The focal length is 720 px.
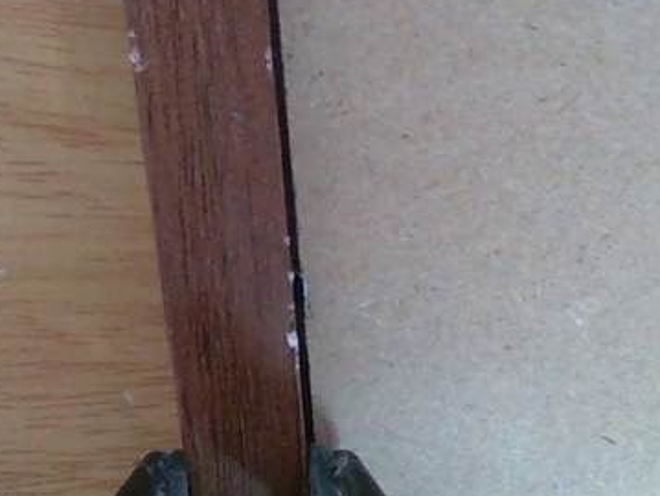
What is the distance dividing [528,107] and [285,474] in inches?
2.21

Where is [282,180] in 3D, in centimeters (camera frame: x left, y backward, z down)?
(0.6, -8.3, -0.8)

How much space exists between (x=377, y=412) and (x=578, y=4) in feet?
0.19

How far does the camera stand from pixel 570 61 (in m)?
0.10

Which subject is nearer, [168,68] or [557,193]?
[168,68]

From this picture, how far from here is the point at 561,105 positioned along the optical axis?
0.10m

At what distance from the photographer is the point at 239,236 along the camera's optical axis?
0.274 feet

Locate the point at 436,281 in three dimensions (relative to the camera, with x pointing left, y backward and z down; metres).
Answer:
(-0.014, -0.098, 0.004)

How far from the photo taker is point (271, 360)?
87 millimetres

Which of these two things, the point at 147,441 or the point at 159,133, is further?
the point at 147,441

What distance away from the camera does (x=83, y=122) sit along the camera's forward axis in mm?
87

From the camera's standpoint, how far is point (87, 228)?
0.09m

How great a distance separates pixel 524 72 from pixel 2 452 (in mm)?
86

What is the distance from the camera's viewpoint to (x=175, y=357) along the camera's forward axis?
0.281ft

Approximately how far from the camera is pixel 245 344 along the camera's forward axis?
86 millimetres

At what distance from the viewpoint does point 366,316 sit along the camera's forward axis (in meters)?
0.10

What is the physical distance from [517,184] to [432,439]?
0.121 feet

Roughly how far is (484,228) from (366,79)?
0.083 feet

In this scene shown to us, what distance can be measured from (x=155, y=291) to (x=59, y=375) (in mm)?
17

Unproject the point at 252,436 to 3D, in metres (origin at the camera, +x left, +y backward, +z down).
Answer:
(0.010, -0.089, 0.023)
